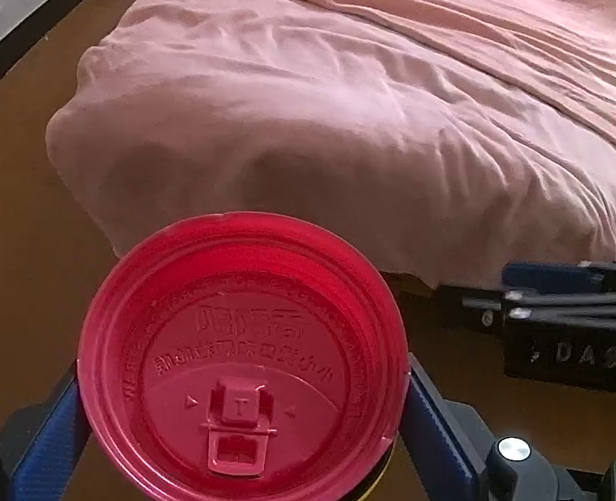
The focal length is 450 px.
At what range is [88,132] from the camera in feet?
1.259

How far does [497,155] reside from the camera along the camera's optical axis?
0.460m

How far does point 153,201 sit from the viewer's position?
432 millimetres

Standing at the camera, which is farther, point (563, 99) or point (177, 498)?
point (563, 99)

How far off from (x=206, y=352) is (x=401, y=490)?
0.693 metres

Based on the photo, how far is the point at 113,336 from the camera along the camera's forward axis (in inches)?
3.89

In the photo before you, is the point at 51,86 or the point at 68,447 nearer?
the point at 68,447

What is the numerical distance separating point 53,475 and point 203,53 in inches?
17.78

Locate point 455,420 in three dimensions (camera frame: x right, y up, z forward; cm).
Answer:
(3.2, -3.6, 8.8)

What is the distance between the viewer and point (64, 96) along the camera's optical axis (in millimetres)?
962

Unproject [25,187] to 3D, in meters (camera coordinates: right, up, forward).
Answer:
(-0.579, 0.133, 0.787)

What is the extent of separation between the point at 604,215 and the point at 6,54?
1.373 m

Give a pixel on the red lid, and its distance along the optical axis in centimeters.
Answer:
[241, 381], 10.4 centimeters

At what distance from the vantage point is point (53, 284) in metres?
0.696

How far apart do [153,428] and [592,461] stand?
106.7 centimetres

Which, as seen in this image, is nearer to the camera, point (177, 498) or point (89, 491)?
point (177, 498)

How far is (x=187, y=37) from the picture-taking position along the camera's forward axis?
1.552 ft

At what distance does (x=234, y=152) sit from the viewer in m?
0.387
